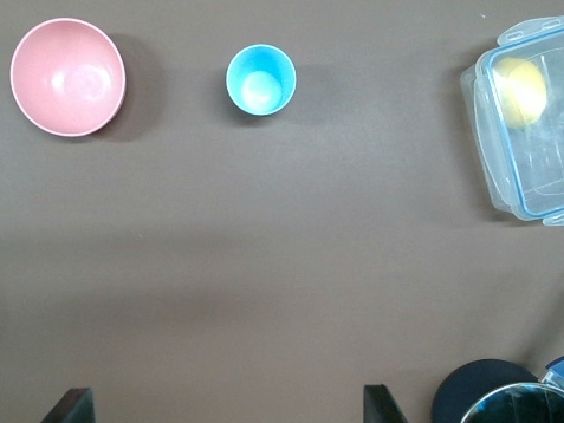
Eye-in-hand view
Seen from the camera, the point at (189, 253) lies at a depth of 59.8cm.
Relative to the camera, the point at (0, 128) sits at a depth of 57.3cm.
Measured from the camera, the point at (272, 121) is 58.5cm away.
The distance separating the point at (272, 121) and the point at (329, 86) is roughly 8.3cm.
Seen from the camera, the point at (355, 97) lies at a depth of 58.5cm.
